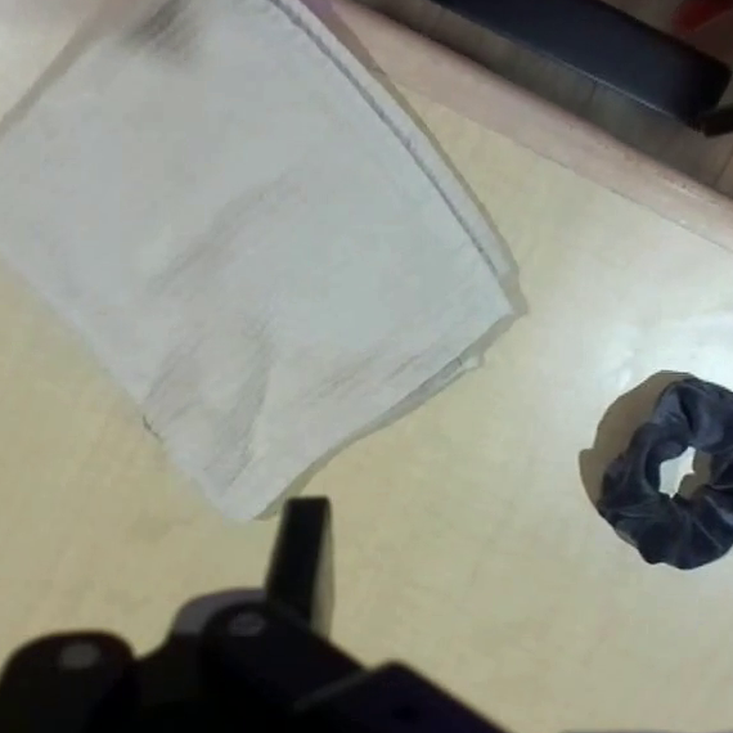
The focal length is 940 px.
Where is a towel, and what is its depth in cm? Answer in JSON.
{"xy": [212, 192], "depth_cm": 45.3}
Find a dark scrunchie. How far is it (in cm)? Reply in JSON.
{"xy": [682, 529], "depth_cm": 50.1}
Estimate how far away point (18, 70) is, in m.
0.44
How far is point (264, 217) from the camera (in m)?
0.46
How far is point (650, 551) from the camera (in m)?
0.51
